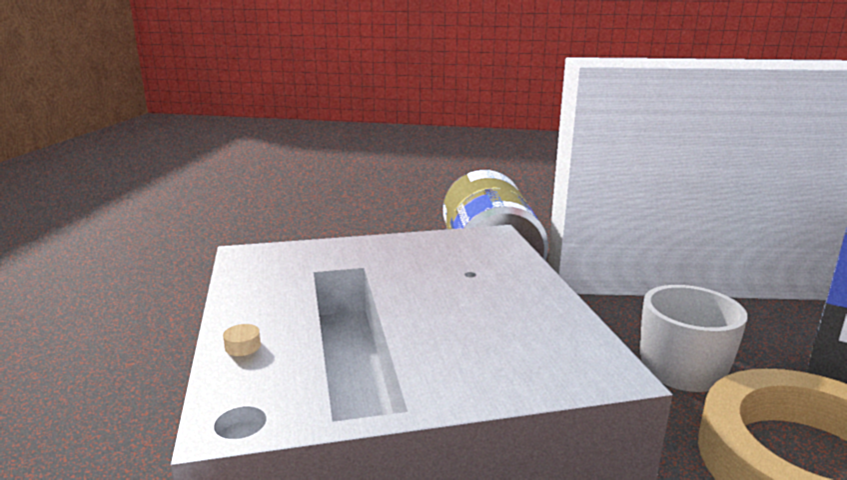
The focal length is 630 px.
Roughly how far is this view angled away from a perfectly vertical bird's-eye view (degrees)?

68

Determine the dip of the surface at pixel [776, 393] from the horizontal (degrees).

90

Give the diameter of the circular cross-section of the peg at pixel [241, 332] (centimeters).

1.8

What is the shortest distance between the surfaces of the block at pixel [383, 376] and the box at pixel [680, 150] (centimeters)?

4.5

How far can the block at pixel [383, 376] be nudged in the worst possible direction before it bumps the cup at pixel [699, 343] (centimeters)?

5.4

